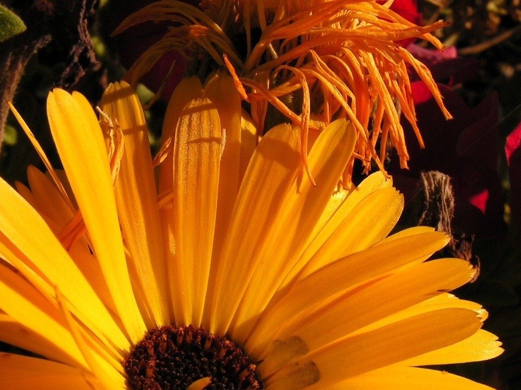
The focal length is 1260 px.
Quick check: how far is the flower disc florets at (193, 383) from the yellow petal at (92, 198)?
approx. 2.4 cm
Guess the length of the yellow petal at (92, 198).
approx. 2.6 cm
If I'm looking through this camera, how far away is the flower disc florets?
approx. 13.6 cm
